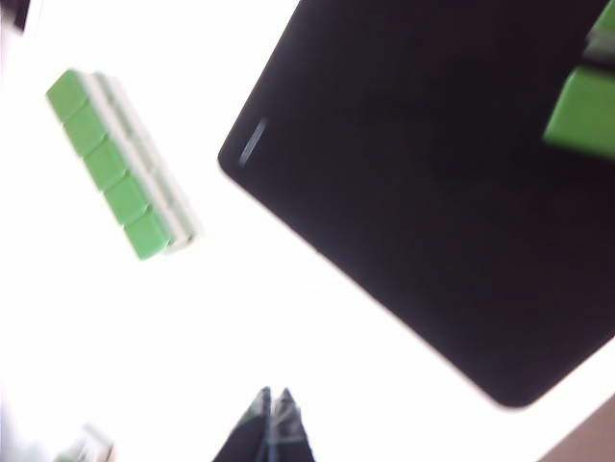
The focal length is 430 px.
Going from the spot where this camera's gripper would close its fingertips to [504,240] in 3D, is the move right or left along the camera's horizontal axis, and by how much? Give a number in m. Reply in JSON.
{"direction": "right", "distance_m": 0.125}

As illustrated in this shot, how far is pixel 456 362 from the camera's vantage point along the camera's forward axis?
29.7 centimetres

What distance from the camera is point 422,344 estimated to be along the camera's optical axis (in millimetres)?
309

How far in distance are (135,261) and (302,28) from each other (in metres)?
0.261

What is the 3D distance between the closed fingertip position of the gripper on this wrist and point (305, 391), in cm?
28.2

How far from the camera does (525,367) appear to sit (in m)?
0.279

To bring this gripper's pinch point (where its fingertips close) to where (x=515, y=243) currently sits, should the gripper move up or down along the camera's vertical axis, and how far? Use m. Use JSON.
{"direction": "up", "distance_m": 0.031}

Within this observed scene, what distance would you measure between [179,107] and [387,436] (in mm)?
309

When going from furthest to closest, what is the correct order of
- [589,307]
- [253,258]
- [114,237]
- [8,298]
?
[8,298] > [114,237] > [253,258] > [589,307]

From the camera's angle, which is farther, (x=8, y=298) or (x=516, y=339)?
(x=8, y=298)

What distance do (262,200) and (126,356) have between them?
24.4 cm

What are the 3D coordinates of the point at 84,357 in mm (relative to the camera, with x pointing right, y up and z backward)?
(-255, -138, -482)

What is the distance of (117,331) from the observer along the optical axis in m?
0.448

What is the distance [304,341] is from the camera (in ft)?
1.154

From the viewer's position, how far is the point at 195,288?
391 mm

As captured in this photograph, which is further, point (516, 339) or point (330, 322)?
point (330, 322)

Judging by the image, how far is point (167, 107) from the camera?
0.364 metres

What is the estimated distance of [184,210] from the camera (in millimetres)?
360

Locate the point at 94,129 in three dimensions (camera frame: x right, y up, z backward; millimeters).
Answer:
(-172, 80, -342)

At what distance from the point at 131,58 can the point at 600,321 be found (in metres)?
0.395

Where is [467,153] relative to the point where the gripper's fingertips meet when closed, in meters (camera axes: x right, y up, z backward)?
(0.102, 0.086, -0.174)

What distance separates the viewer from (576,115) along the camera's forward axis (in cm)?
20.5

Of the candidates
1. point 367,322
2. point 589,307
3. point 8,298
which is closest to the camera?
point 589,307

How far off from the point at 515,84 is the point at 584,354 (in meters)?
0.165

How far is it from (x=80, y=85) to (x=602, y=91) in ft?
1.137

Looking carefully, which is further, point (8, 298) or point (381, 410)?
point (8, 298)

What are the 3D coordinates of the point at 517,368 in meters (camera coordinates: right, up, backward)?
(0.129, -0.087, -0.281)
